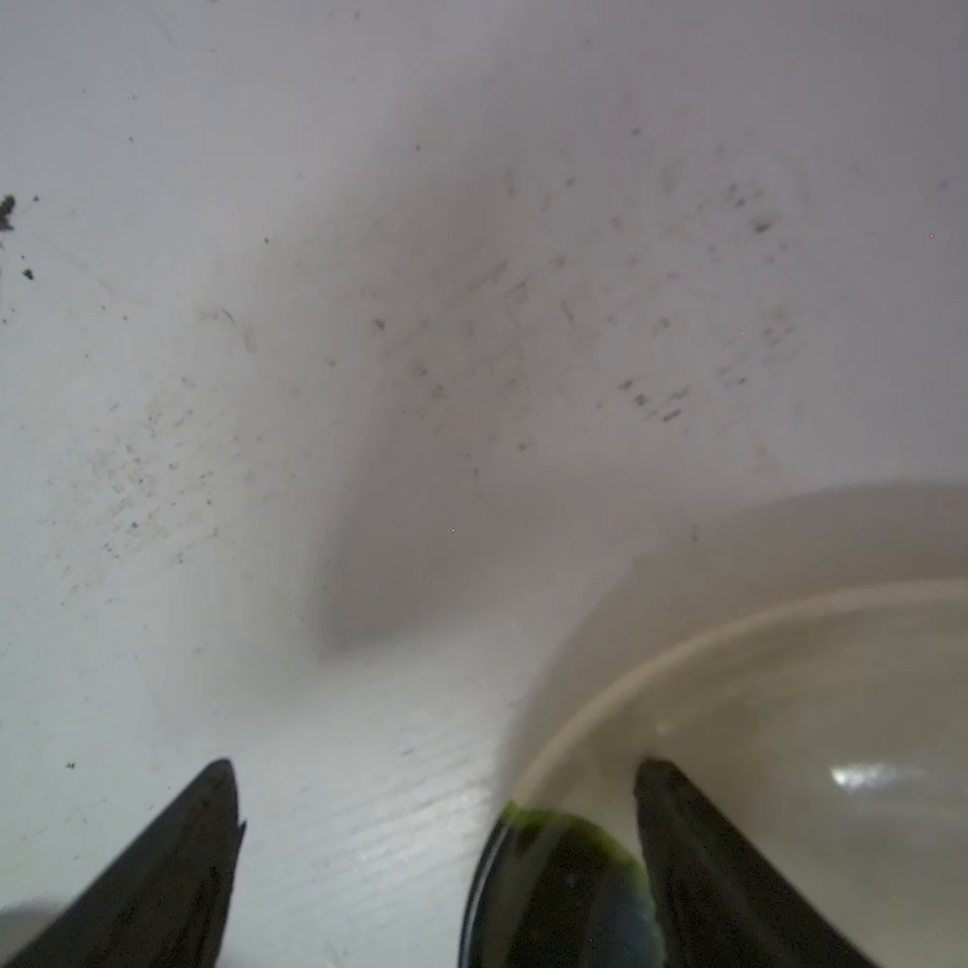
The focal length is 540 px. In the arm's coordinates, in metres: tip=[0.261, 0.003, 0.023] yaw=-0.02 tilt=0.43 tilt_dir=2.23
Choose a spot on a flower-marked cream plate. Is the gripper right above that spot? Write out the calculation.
Flower-marked cream plate: at (904, 736)
Where the gripper would land: (448, 735)
Gap right in the picture: about 0.076 m
Gap up in the picture: about 0.013 m
Picture right, in the arm's axes = (cos(yaw), sin(yaw)) = (cos(-0.02), sin(-0.02)) = (1.000, -0.020)
Picture up, in the arm's axes = (-sin(yaw), cos(yaw)) = (0.020, 1.000)
Move = gap right * picture right + gap up * picture up = 0.076 * (1.000, -0.020) + 0.013 * (0.020, 1.000) = (0.076, 0.011) m
Target = tip + move = (0.261, 0.003) + (0.076, 0.011) = (0.337, 0.014) m
Length of the move = sqrt(0.076^2 + 0.011^2) = 0.077 m
Lined up (within 0.02 m)? 0.077 >= 0.02, so no
